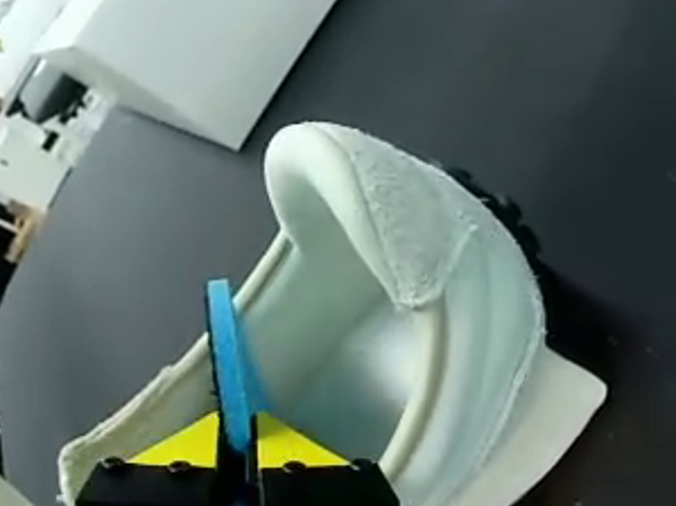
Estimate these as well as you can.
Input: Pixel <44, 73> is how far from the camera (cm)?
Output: I'd say 154.8 centimetres.
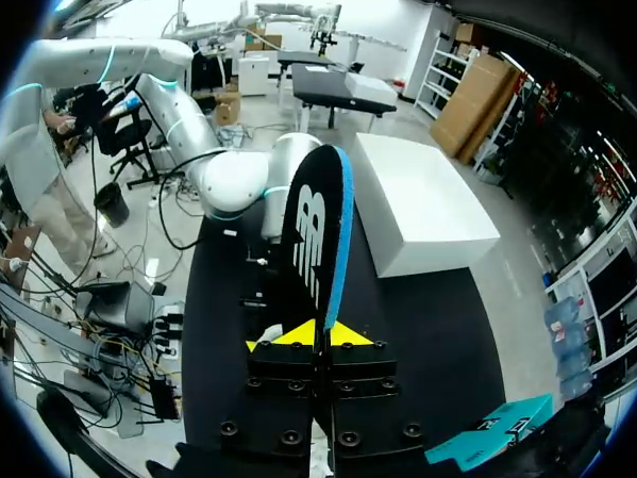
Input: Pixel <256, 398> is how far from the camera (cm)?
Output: I'd say 6.1 centimetres.
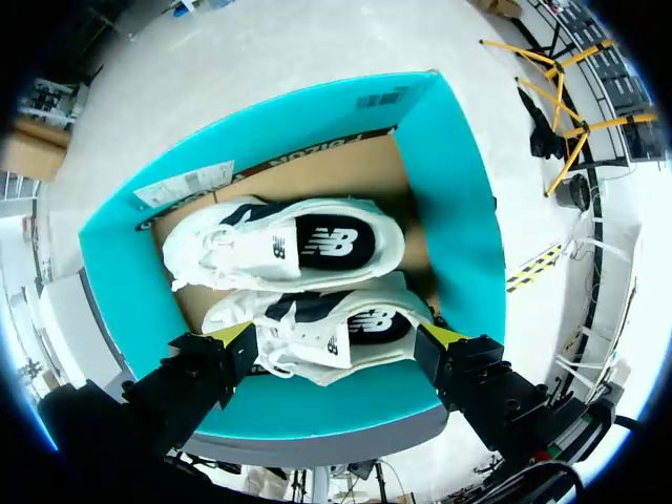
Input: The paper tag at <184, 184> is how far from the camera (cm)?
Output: I'd say 18.4 centimetres.
